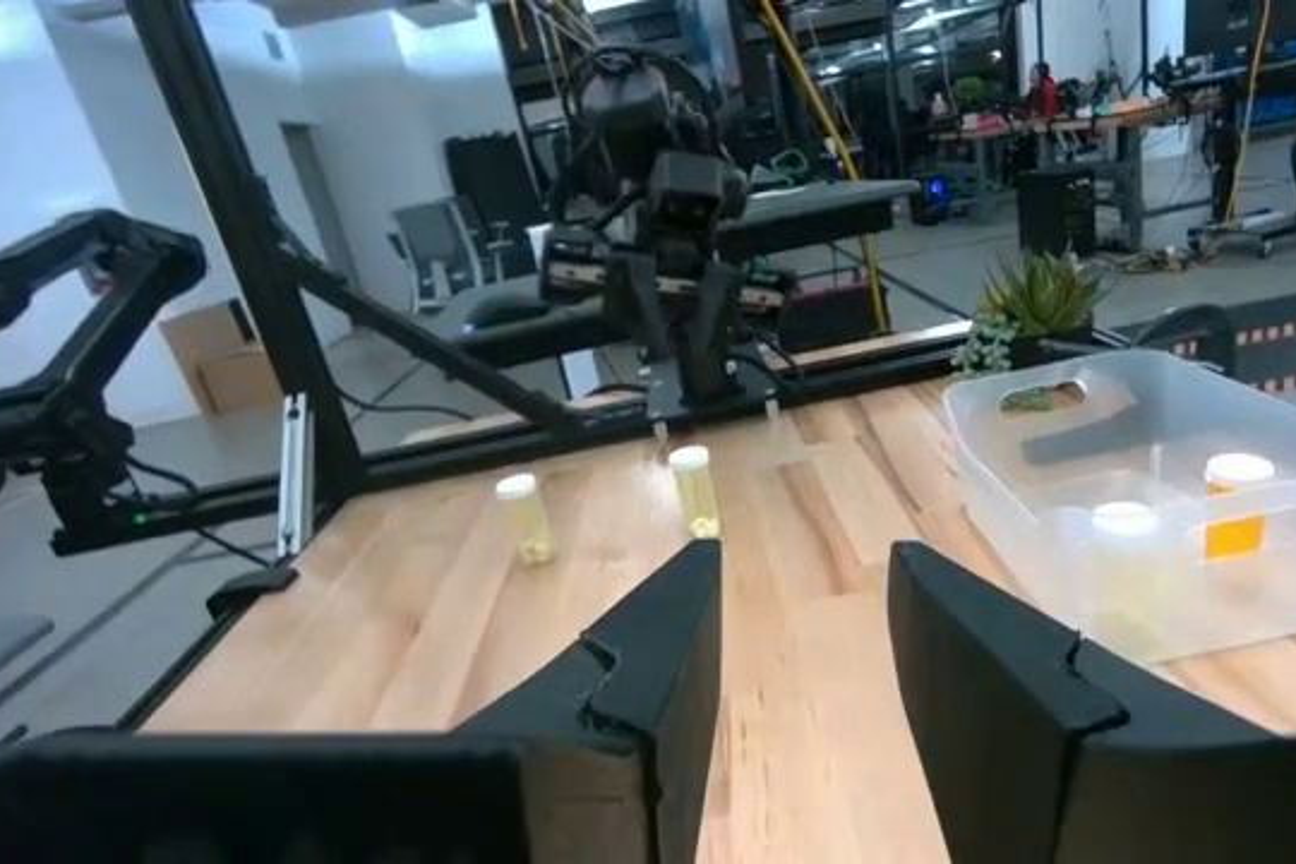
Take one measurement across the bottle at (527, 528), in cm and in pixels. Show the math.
Actual size ≈ 6.5 cm
Endpoints: (513, 475), (537, 563)
Size in pixels = √((537 - 513)² + (563 - 475)²) = 91 px
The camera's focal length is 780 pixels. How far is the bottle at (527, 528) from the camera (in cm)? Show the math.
Distance = focal length · actual size / size in pixels = 780 · 6.5 / 91 = 55.7 cm
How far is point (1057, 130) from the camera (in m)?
4.767
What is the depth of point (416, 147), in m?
4.612
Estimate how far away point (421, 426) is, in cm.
87.4
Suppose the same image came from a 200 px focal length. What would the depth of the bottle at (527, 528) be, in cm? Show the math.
Distance = focal length · actual size / size in pixels = 200 · 6.5 / 91 = 14.3 cm
